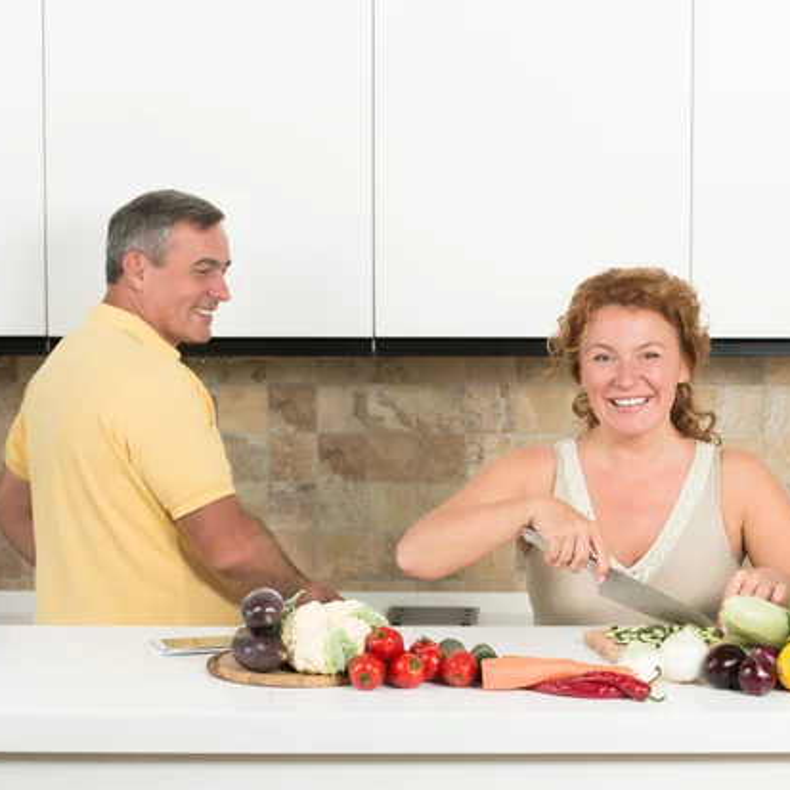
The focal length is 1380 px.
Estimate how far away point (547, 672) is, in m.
1.529
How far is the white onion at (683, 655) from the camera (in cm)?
157.1
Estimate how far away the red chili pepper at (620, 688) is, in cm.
150.2
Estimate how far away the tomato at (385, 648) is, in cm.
153.8
